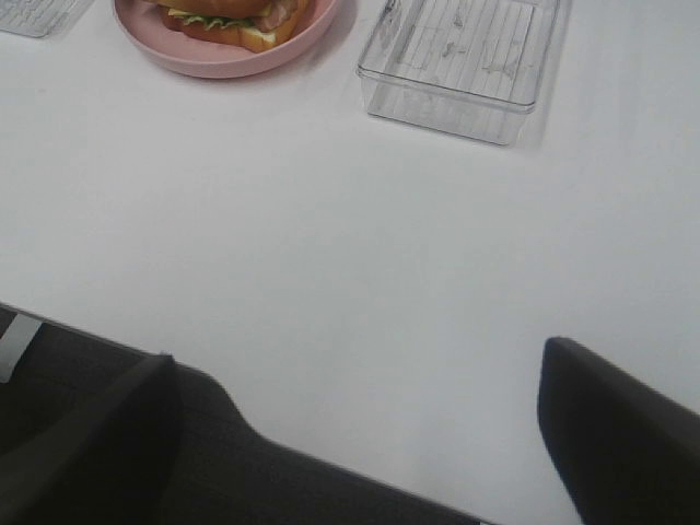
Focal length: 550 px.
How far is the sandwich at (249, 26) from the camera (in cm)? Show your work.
True span ≈ 11.5 cm
Opposite edges: (166, 26), (295, 26)
Span in pixels = 295 - 166 = 129 px
Depth = focal length * true span / span in pixels = 550 * 11.5 / 129 = 49.0 cm
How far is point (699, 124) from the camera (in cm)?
43.4
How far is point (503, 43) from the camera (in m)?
0.48
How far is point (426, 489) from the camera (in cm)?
31.1
